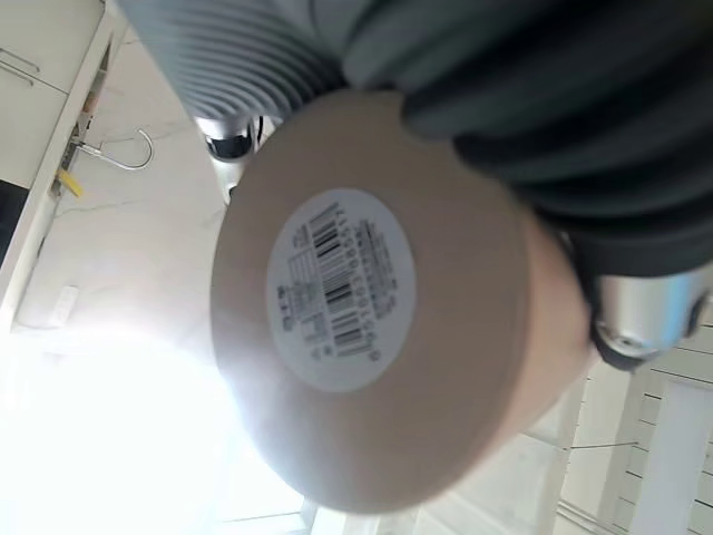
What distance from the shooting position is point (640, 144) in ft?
0.15

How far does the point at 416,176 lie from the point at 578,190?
0.03 meters

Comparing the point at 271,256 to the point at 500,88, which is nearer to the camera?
the point at 500,88

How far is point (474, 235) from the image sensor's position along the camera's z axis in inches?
2.39

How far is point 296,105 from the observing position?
0.08 meters

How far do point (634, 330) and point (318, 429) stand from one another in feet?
0.24

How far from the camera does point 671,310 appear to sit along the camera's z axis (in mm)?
70

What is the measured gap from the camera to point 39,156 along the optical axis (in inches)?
50.46

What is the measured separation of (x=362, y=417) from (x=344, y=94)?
2.69 inches

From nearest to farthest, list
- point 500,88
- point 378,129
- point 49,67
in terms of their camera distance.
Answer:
1. point 500,88
2. point 378,129
3. point 49,67

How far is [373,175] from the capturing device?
71 mm

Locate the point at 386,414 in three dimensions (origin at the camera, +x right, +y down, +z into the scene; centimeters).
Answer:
(0.4, 2.4, 6.7)

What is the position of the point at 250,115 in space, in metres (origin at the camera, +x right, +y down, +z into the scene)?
(-0.029, -0.045, 0.090)

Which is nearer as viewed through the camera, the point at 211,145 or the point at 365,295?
the point at 365,295

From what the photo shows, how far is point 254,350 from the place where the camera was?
0.09 metres

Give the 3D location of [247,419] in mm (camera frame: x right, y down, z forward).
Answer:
(-29, 32, 86)

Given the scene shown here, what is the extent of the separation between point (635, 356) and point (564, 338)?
2.8 cm

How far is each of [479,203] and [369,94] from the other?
0.03 metres

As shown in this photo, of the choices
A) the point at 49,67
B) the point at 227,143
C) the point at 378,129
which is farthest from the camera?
the point at 49,67

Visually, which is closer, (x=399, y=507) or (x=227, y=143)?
(x=399, y=507)

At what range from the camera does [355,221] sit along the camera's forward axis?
72 millimetres

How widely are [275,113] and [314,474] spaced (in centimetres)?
8.6

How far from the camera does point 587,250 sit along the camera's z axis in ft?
0.22
